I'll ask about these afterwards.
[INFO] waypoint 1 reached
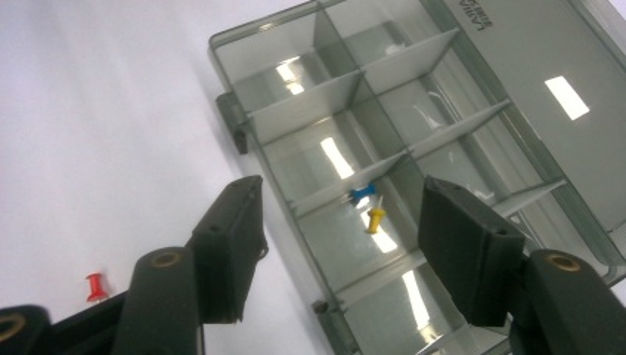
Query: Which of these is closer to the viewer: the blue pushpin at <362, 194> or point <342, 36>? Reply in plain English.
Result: The blue pushpin at <362, 194>.
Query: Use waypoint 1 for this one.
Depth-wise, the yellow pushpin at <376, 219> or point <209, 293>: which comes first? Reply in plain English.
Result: Looks like point <209, 293>.
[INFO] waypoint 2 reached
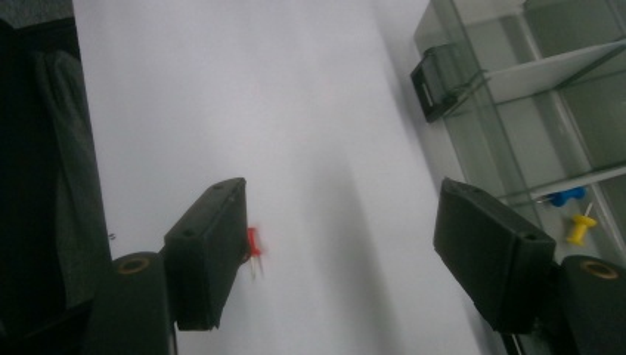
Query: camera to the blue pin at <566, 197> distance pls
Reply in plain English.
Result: That's 15 centimeters.
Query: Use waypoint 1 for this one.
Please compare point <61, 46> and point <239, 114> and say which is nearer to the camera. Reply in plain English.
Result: Point <239, 114> is nearer the lens.
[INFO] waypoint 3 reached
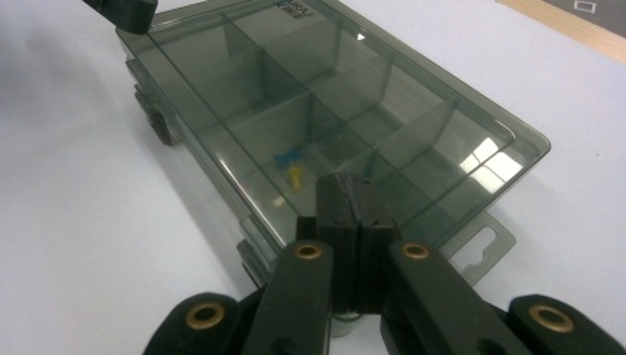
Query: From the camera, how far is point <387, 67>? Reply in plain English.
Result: Maybe 19 centimeters.
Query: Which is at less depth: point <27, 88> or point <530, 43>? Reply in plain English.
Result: Point <27, 88>, it seems.
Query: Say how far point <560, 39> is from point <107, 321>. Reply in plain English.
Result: That's roughly 39 centimeters.
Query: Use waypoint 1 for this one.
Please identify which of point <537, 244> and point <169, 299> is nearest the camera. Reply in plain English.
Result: That's point <169, 299>.
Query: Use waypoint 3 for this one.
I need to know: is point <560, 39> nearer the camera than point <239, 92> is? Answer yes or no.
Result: no
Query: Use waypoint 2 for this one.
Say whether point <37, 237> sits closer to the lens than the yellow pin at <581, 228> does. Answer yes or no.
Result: no
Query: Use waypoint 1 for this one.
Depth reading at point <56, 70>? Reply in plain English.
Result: About 20 centimeters.
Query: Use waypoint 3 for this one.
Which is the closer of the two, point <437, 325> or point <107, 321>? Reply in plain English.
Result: The closer one is point <437, 325>.
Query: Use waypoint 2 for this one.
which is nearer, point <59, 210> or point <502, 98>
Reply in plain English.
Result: I'd say point <502, 98>.
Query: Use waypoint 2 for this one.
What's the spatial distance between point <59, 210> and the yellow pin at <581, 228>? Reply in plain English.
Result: Roughly 31 centimeters.
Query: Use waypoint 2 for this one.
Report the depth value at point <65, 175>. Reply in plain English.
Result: Estimated at 23 centimeters.
